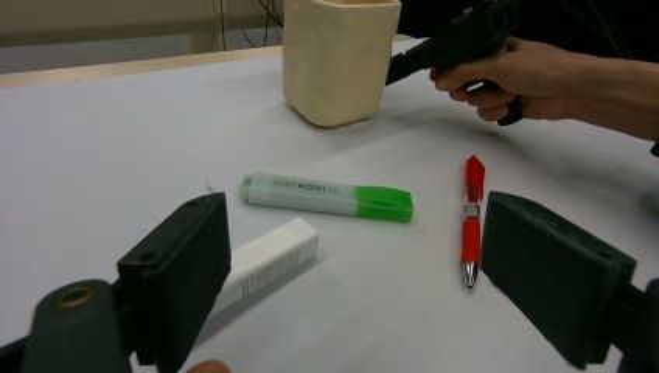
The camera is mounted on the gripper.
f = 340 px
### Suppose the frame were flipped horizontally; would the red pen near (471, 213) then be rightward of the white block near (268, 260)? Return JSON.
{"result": "no"}

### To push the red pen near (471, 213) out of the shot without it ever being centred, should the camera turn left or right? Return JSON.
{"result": "left"}

